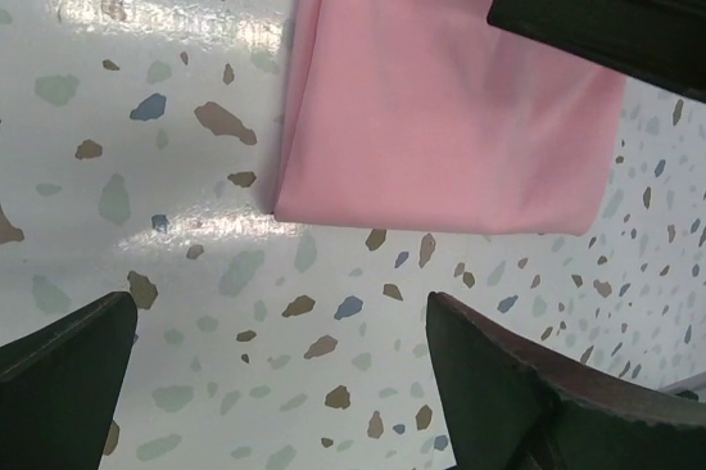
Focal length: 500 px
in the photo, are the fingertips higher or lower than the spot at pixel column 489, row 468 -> higher
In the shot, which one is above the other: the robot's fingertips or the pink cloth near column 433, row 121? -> the pink cloth near column 433, row 121
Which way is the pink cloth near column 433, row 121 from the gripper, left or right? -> right
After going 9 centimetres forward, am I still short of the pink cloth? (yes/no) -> yes
